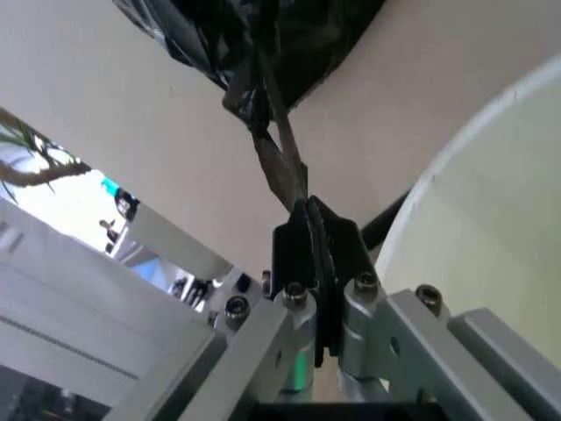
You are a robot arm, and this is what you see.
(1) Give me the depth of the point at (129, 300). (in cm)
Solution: It's 118 centimetres away.
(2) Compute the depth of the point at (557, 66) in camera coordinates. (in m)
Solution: Roughly 0.17 metres.
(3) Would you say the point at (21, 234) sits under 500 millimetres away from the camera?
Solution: No.
